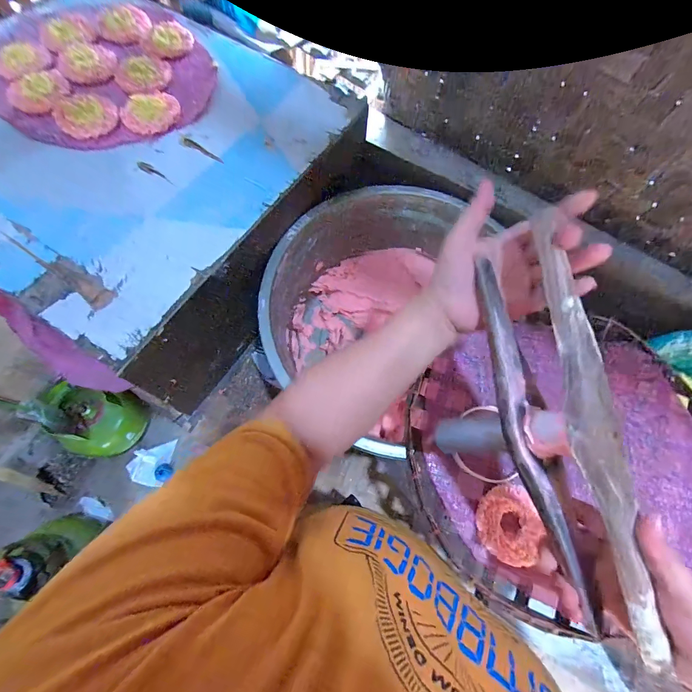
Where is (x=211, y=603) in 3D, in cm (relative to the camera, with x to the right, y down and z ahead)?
(-6.3, 12.0, 15.9)

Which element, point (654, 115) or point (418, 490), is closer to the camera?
point (418, 490)

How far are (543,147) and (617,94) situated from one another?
0.119m

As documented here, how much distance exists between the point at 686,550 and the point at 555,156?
60.8 centimetres

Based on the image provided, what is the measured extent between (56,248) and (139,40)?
0.384 metres

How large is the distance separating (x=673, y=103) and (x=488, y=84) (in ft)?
0.872

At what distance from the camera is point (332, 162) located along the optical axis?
0.508 metres

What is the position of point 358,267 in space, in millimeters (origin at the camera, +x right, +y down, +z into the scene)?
(23, -148, 664)

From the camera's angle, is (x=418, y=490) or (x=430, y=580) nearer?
(x=430, y=580)

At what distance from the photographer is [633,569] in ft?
0.780

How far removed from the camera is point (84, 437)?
1061 millimetres

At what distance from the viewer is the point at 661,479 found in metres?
0.417

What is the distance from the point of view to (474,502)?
39.1 centimetres

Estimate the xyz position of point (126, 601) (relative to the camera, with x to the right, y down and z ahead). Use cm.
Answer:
(-9.4, 10.9, 14.5)

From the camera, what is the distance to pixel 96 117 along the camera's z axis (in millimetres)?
468

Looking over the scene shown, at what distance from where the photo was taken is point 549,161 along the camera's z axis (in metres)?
0.637

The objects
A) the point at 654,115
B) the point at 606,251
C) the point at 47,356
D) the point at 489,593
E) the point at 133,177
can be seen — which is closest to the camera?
the point at 606,251

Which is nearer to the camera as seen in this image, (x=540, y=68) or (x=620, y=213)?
(x=540, y=68)

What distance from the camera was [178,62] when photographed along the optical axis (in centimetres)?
52.4

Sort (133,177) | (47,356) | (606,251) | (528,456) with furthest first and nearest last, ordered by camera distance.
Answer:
(47,356)
(133,177)
(528,456)
(606,251)

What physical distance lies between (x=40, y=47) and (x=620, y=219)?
3.181ft

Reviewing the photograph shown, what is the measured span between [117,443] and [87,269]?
96.8 centimetres

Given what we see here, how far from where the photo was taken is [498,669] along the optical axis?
0.766 feet
